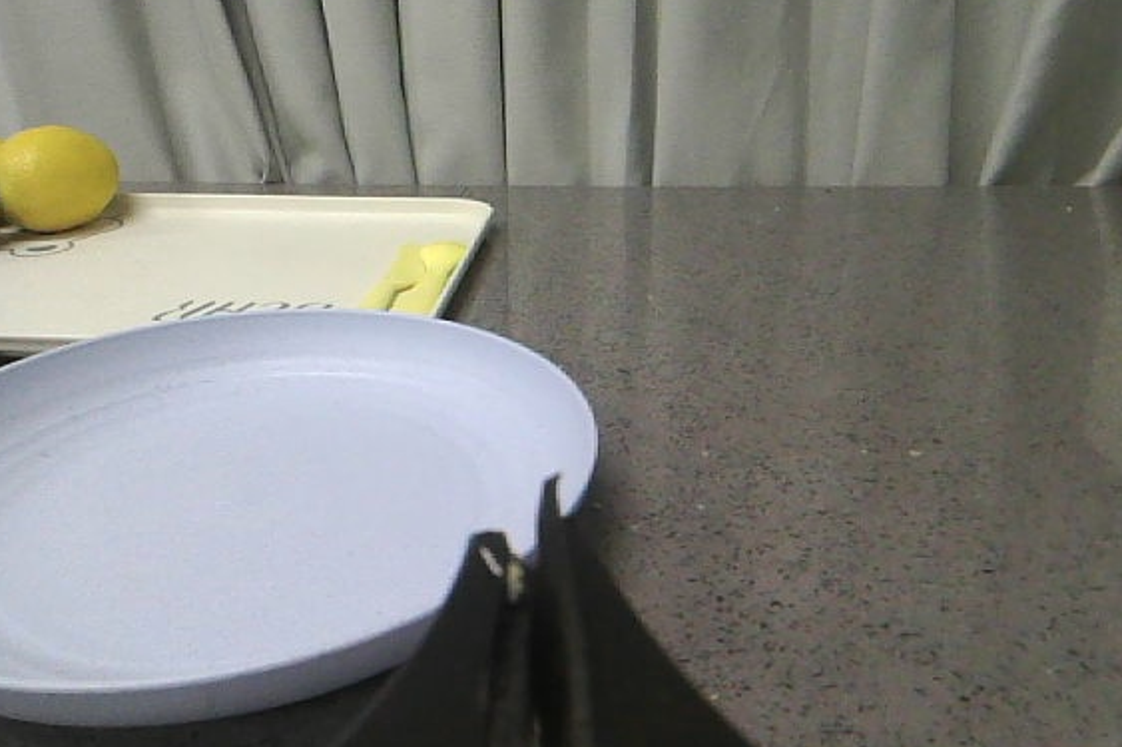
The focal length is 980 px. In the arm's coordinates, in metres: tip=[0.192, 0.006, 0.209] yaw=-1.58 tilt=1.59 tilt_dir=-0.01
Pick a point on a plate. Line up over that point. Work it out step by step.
Plate: pixel (182, 498)
Going straight down, the gripper lands: below the image
Error right in the image ≈ -0.119 m
Error up in the image ≈ 0.188 m
Image right, in the arm's axes = (cos(yaw), sin(yaw)) = (cos(-1.58), sin(-1.58)) = (-0.009, -1.000)
Image up, in the arm's axes = (-sin(yaw), cos(yaw)) = (1.000, -0.009)
Move = error right * image right + error up * image up = -0.119 * (-0.009, -1.000) + 0.188 * (1.000, -0.009) = (0.189, 0.117) m
Goal = tip + move = (0.192, 0.006) + (0.189, 0.117) = (0.381, 0.123) m
Length of the move = sqrt(0.189^2 + 0.117^2) = 0.222 m
Lined up before moving (within 0.02 m)? 0.222 >= 0.02, so no
